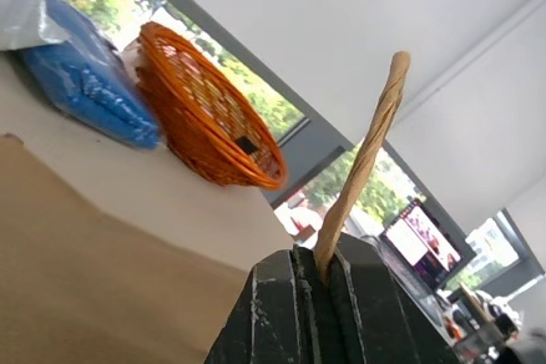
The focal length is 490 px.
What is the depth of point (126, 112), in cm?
44.6
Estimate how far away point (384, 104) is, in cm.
8.2
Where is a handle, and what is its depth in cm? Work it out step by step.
Pixel: (389, 102)
Endpoints: (317, 269), (407, 52)
Size in pixels = √((407 - 317)² + (269 - 52)²) = 235 px
Physical size ≈ 4.1 cm
Distance from the camera = focal length · physical size / size in pixels = 490 · 4.1 / 235 = 8.5 cm
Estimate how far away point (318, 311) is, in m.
0.070
